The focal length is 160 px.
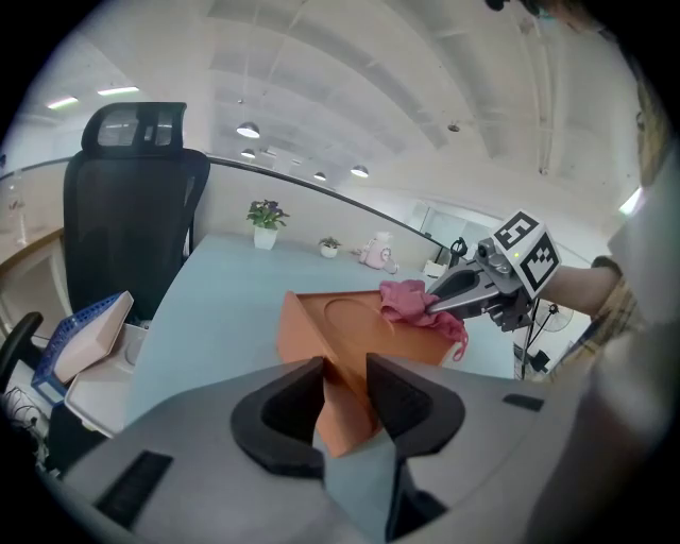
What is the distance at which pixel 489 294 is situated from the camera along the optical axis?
0.492 ft

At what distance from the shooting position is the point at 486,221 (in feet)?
10.705

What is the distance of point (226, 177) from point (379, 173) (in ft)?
16.048

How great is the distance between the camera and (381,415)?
0.083m

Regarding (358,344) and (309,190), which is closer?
(358,344)

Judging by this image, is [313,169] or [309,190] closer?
[309,190]

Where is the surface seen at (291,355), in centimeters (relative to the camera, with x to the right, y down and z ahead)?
(-5.1, 8.3, 14.9)

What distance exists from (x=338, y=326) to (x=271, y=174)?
591 mm

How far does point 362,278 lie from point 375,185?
4.832 m

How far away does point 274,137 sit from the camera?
398.0 centimetres

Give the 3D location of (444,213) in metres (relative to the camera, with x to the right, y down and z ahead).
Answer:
(3.004, -1.793, 4.061)

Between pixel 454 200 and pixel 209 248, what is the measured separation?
417.3cm

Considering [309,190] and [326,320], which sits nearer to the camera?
[326,320]

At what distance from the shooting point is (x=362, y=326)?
0.162 m

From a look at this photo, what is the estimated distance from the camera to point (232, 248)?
40.5 cm

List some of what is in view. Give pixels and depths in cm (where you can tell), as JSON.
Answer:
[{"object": "black chair", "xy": [132, 211]}, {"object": "cloth", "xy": [409, 302], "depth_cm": 21.0}]

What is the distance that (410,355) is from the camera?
147mm

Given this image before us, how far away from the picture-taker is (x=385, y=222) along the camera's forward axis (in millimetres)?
878
